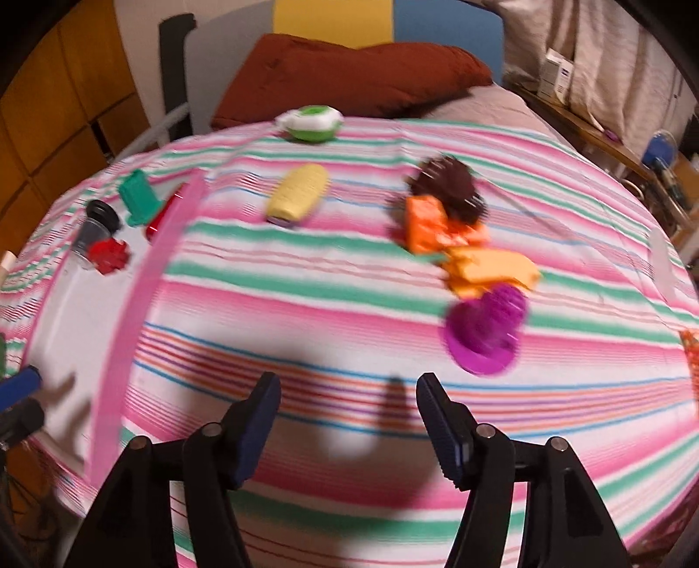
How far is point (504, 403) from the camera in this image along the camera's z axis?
5.16 inches

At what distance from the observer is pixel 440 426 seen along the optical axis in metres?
0.08

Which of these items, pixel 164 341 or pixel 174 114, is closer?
pixel 164 341

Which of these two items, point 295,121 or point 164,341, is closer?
point 164,341

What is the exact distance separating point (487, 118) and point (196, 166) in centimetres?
51.0

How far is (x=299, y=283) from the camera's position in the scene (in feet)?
0.58

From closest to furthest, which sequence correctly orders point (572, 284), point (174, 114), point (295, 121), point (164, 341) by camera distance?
point (164, 341) → point (572, 284) → point (295, 121) → point (174, 114)

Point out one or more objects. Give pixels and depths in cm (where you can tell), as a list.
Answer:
- orange block (430,223): 16.7 cm
- striped bedspread (350,306): 16.7 cm
- red pillow (350,66)

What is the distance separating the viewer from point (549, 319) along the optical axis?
16.0cm

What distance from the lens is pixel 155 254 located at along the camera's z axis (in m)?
0.17

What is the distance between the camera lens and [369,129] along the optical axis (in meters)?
0.31

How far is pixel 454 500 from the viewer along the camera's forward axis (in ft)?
0.34

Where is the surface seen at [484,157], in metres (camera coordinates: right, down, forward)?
(0.177, -0.192, 0.276)

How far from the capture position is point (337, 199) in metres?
0.22

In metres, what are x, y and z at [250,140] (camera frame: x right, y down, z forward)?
(-0.136, -0.231, 0.308)

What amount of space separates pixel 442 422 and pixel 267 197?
0.23 m

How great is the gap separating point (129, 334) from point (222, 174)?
7.73 inches

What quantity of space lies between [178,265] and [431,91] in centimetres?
50.4
